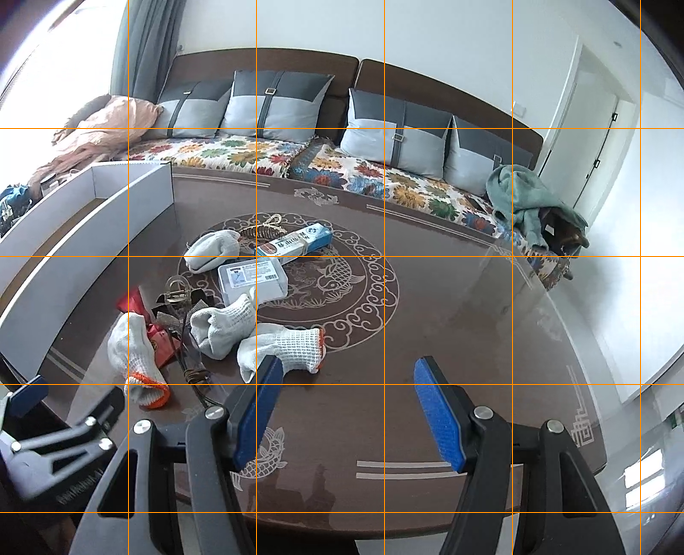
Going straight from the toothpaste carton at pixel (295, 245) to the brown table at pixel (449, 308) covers two hundred eighty-two millimetres.
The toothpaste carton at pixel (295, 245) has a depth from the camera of four hundred eighteen millimetres.
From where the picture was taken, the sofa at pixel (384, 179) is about one thousand forty-three millimetres away.
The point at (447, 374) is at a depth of three hundred thirty-four millimetres.
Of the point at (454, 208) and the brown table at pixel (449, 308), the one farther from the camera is the point at (454, 208).
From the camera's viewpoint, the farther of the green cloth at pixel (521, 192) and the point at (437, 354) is the green cloth at pixel (521, 192).
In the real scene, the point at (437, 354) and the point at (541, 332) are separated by three hundred six millimetres, point to point.
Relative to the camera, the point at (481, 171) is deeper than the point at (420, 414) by nine hundred thirty-two millimetres.
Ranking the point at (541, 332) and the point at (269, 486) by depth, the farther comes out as the point at (541, 332).
